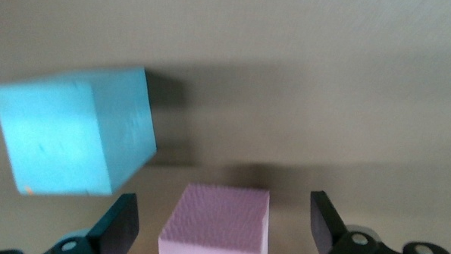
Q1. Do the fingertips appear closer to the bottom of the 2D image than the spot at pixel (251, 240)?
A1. No.

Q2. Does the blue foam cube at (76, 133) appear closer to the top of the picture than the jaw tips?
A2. Yes.

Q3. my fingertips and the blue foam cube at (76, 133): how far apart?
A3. 8.6 cm, roughly.

